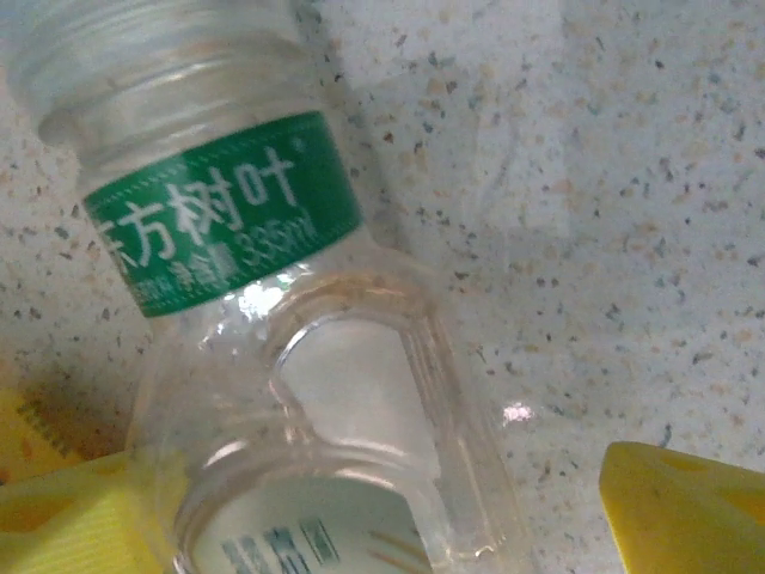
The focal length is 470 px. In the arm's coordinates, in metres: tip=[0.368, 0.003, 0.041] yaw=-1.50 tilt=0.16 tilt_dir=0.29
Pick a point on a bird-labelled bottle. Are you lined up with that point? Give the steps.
Bird-labelled bottle: pixel (312, 437)
Going straight down, the gripper lands at: (391, 465)
Gap right in the picture ≈ -0.014 m
Gap up in the picture ≈ 0.010 m
Picture right, in the arm's axes = (cos(yaw), sin(yaw)) = (cos(-1.50), sin(-1.50)) = (0.071, -0.997)
Picture up, in the arm's axes = (-sin(yaw), cos(yaw)) = (0.997, 0.071)
Move = gap right × picture right + gap up × picture up = -0.014 × (0.071, -0.997) + 0.010 × (0.997, 0.071) = (0.009, 0.015) m
Goal = tip + move = (0.368, 0.003) + (0.009, 0.015) = (0.377, 0.018) m
Length of the move = √(0.009² + 0.015²) = 0.017 m
Lined up (within 0.02 m)? 0.017 < 0.02, so yes
